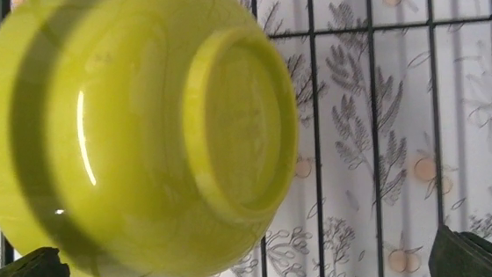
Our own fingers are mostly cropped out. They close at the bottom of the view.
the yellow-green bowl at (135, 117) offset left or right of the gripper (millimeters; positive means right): -29
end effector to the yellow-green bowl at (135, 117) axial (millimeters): 16
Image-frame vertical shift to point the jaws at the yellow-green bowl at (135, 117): up
